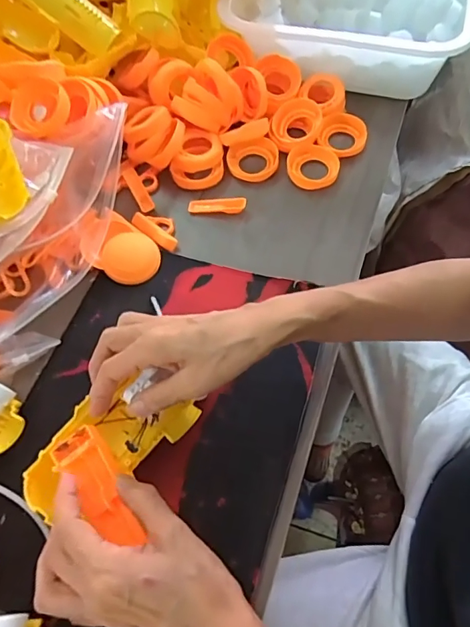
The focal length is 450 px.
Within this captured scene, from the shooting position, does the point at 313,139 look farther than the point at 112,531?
Yes

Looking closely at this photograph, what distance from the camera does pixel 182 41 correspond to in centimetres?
54.5

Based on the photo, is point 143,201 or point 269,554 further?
point 143,201

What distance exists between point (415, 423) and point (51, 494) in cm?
36.6

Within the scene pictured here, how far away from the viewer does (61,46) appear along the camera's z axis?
55.1 centimetres

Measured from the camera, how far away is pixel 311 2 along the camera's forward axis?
0.54 m

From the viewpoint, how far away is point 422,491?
0.43m

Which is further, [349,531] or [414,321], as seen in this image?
[349,531]

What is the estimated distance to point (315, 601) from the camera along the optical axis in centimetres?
42.2

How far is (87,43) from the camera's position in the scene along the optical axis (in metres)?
0.52

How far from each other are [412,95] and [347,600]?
1.852ft

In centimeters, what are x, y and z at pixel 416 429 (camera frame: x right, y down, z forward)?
(20.5, 12.9, 48.4)

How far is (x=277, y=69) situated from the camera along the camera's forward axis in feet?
1.78

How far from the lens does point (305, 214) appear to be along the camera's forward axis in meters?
0.48

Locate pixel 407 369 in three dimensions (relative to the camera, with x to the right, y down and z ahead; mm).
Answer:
(205, 66, 511)

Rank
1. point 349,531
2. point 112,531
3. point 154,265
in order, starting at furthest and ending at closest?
point 349,531 > point 154,265 > point 112,531

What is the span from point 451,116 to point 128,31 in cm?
47.3

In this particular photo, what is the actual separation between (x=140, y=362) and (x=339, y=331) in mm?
147

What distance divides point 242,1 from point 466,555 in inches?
24.69

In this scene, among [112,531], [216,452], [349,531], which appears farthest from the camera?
[349,531]

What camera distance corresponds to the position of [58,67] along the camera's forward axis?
0.49m

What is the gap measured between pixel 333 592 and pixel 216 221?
1.280 ft

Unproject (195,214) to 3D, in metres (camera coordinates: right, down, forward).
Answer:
(-0.039, -0.107, 0.496)
